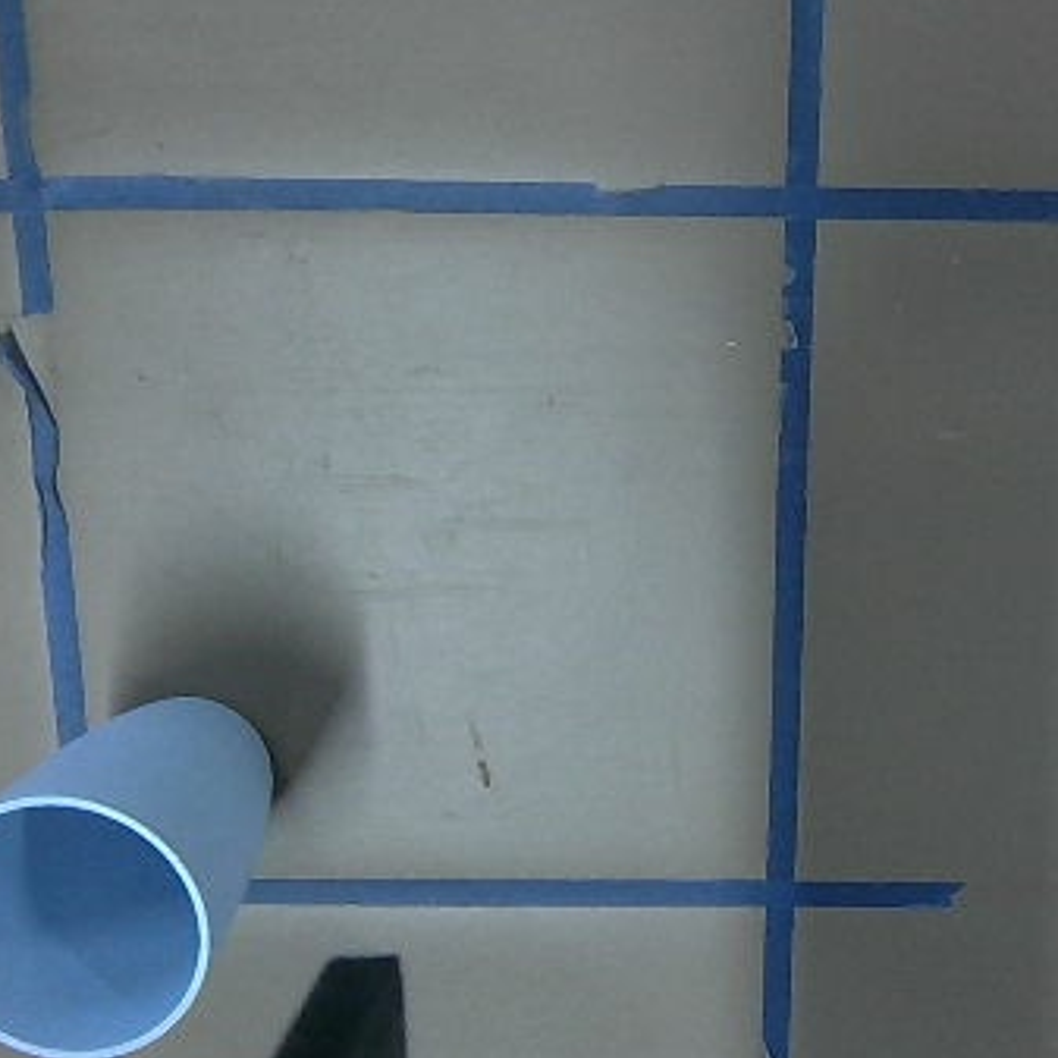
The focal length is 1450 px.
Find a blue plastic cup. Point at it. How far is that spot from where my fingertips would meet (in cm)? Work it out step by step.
Where the fingertips would meet: pixel (836, 991), depth ≈ 16.0 cm
Blue plastic cup: pixel (76, 905), depth ≈ 44.7 cm
Ahead = object depth - fingertip depth = 44.7 - 16.0 = 28.7 cm
Right of the fingertips ≈ -21.3 cm
Down from the fingertips ≈ 7.8 cm
Straight-line distance = √(ahead² + right² + down²) = √(28.7² + (-21.3)² + 7.8²) = 36.6 cm
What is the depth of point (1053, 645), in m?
0.492
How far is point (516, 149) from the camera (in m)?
0.452
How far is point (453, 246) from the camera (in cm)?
45.9
